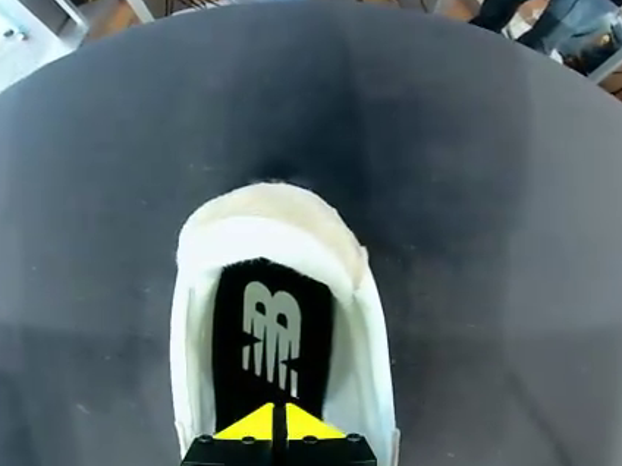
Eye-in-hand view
What depth does the camera see pixel <272, 44> at in centimetres?
22.0 centimetres

What's the depth of pixel <531, 227> in this frame in centimetres?
19.8 centimetres

Quick one: depth of pixel <443, 66> in centimetres?
22.0 centimetres

What's the depth to pixel <71, 238> in centimetres?
19.0 centimetres

Report the depth value at pixel <24, 317>. Give it in centimetres.
17.7 centimetres

Pixel <71, 238> from pixel <474, 279>, distance in centimetres?
29.9 centimetres

What's the distance from my viewpoint to pixel <25, 397> in centimetres?
16.3 centimetres

